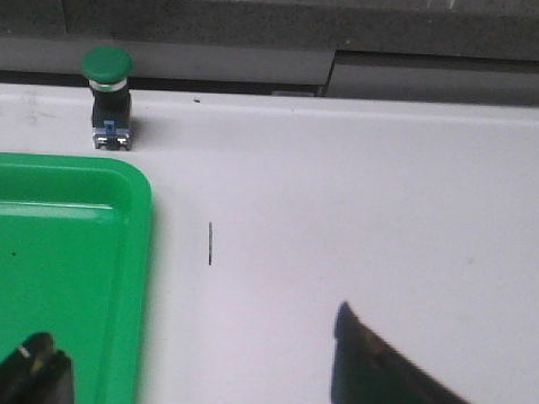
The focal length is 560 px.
Q1. The green button at (106,63): how wide in mm?
A1. 36 mm

